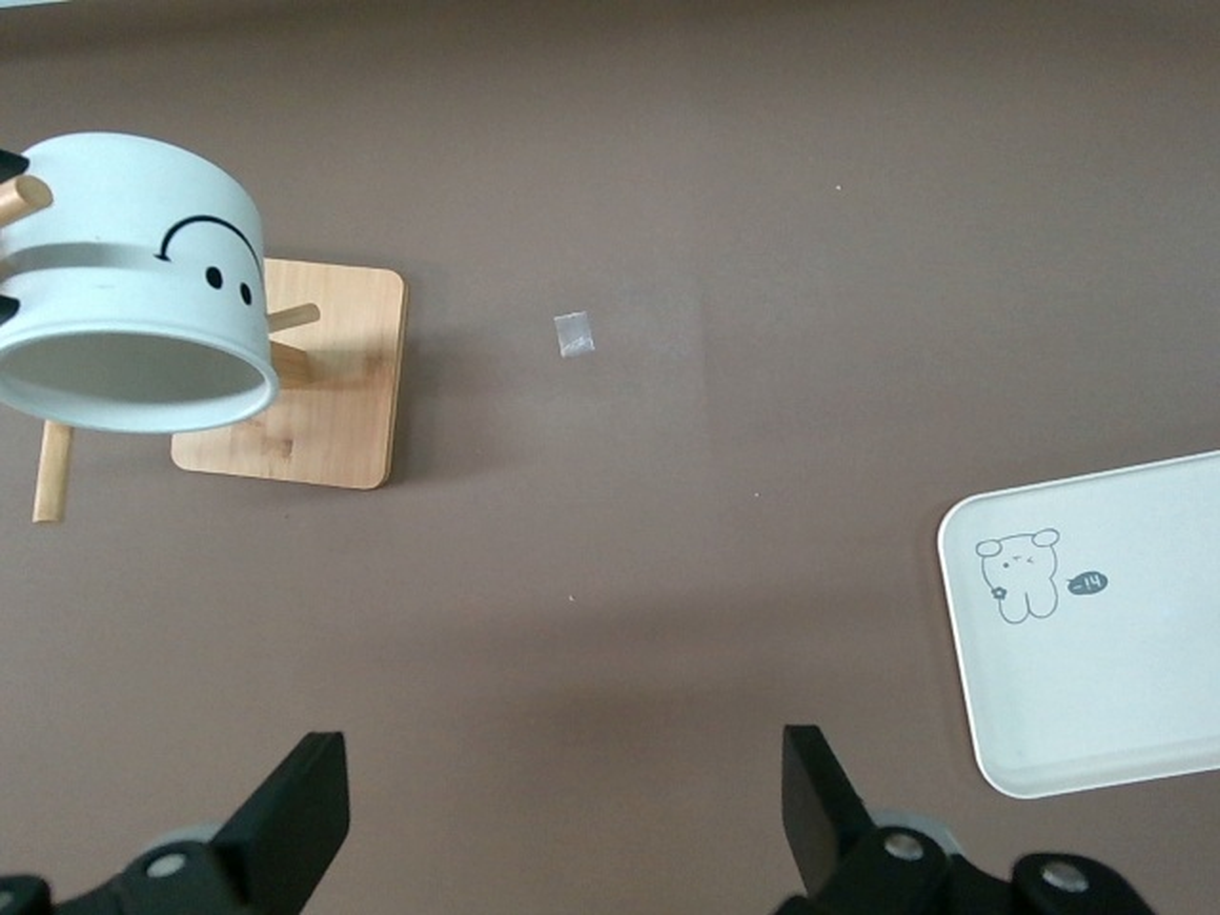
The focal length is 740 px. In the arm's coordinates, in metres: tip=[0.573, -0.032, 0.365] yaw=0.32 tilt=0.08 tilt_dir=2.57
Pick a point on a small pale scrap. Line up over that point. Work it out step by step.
Small pale scrap: at (574, 334)
Spot straight below the gripper: (628, 537)
Error right in the image ≈ -0.038 m
Error up in the image ≈ 0.147 m
Image right, in the arm's axes = (cos(yaw), sin(yaw)) = (cos(0.32), sin(0.32)) = (0.949, 0.315)
Image up, in the arm's axes = (-sin(yaw), cos(yaw)) = (-0.315, 0.949)
Move = error right * image right + error up * image up = -0.038 * (0.949, 0.315) + 0.147 * (-0.315, 0.949) = (-0.082, 0.128) m
Goal = tip + move = (0.573, -0.032) + (-0.082, 0.128) = (0.491, 0.096) m
Distance to move = sqrt((-0.082)^2 + 0.128^2) = 0.152 m
Lined up before moving (within 0.02 m)? 0.152 >= 0.02, so no
